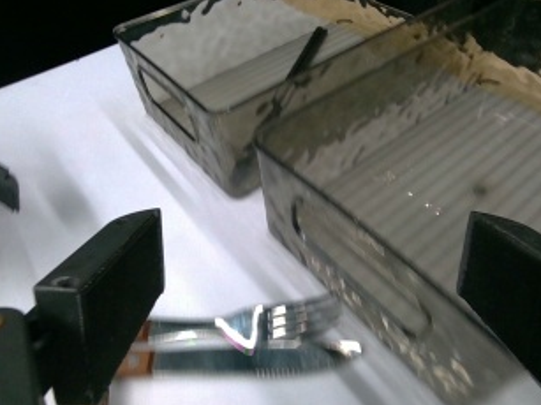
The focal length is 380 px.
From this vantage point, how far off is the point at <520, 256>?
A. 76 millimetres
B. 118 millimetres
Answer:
A
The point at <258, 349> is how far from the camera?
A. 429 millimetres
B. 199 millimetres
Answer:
B
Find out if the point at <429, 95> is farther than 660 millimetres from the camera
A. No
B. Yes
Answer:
A
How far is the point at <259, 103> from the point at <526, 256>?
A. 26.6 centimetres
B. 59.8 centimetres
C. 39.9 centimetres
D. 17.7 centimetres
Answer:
D
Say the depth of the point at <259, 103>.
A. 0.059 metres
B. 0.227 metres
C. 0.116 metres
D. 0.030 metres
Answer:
B
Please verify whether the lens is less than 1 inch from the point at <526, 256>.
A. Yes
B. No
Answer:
B
